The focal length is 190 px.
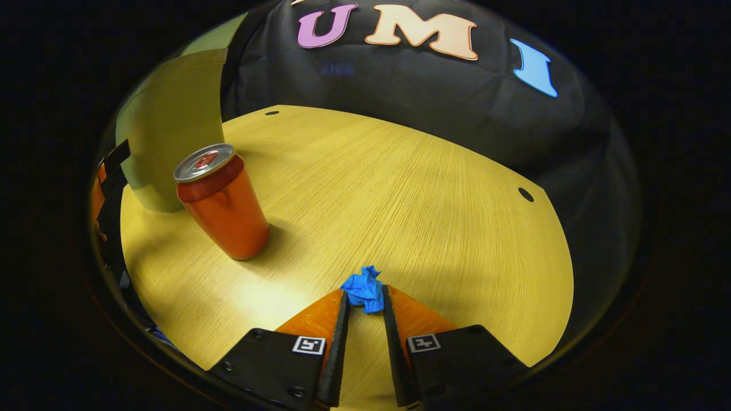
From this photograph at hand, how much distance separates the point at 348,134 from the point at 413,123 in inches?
9.95

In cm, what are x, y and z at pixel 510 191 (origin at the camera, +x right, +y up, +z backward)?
(33.5, 8.5, -31.9)

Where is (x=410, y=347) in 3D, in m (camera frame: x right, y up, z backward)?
(0.021, -0.060, -0.061)

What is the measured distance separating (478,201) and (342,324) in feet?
0.962

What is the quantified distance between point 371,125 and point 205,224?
48.6cm

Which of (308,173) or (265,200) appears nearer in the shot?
(265,200)

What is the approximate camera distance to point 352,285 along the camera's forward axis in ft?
0.468

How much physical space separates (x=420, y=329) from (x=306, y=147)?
14.46 inches

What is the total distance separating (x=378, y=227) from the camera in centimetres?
21.0

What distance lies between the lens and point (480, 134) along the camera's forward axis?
1.360ft

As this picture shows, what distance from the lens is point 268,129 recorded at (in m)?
0.398

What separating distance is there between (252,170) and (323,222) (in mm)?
181

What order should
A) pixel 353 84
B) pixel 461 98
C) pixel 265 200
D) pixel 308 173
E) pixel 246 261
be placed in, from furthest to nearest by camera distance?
pixel 353 84, pixel 461 98, pixel 308 173, pixel 265 200, pixel 246 261

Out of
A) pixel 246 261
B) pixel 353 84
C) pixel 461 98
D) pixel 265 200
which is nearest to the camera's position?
pixel 246 261

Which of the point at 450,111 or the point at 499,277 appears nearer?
the point at 499,277

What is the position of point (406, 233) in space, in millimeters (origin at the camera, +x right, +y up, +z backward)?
(51, -11, -208)

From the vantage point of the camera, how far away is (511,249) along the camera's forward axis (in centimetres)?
20.4

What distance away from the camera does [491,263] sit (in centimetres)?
18.6

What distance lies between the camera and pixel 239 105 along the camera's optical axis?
1.769 ft

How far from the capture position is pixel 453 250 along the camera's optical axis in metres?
0.196

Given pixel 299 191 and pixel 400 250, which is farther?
pixel 299 191

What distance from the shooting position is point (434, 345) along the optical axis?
0.197ft

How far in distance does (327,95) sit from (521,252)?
0.764 meters
